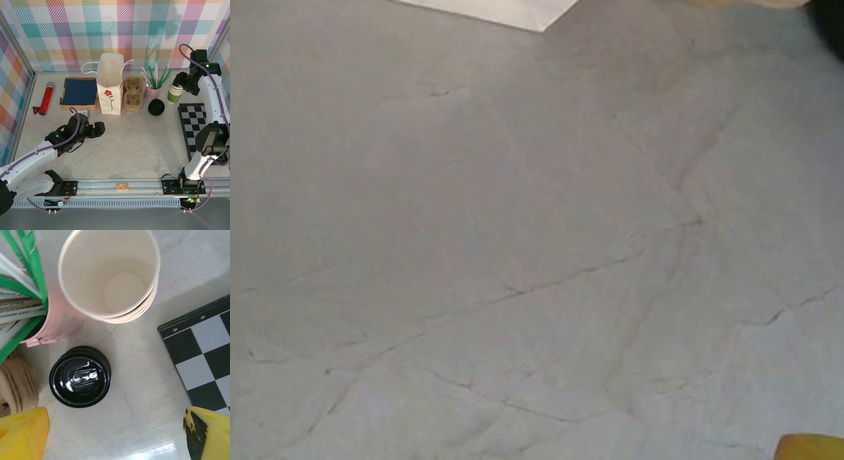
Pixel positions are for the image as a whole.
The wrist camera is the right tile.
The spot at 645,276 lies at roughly 11.8 inches from the camera.
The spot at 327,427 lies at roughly 8.8 inches from the camera.
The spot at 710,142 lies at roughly 13.3 inches from the camera.
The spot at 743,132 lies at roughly 13.8 inches from the camera.
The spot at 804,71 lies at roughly 15.2 inches from the camera.
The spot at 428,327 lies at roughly 9.8 inches from the camera.
